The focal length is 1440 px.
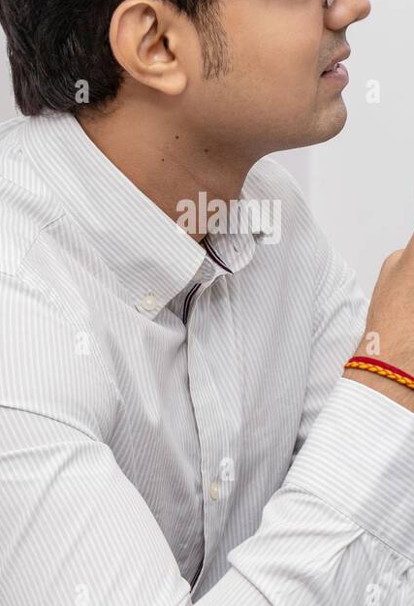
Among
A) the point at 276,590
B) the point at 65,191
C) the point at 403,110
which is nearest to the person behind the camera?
the point at 276,590

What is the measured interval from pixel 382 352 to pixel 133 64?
32 centimetres

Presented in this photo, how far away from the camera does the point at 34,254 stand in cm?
105

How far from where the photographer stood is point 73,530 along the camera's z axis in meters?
0.90

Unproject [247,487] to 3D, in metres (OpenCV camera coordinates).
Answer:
(0.04, 0.16, 1.25)

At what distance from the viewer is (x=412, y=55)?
109 inches

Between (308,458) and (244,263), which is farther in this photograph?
(244,263)

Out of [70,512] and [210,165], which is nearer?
[70,512]

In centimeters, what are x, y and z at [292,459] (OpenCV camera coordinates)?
(8, 14, 131)

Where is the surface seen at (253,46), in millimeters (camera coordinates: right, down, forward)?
(37, -202, 1128)

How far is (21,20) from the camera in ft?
3.95

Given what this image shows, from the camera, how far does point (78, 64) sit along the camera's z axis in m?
1.17

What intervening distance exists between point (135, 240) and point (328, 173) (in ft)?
6.10

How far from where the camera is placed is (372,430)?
948 mm

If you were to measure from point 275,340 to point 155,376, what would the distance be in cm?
19

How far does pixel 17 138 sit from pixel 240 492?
1.16ft

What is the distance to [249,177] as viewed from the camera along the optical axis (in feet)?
4.46

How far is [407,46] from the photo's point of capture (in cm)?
277

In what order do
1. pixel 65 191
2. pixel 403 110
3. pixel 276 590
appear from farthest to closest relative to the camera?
pixel 403 110 > pixel 65 191 > pixel 276 590

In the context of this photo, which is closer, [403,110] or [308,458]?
[308,458]

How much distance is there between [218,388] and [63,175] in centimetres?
21

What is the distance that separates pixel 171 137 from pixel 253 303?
170 millimetres

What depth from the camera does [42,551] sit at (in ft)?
2.94
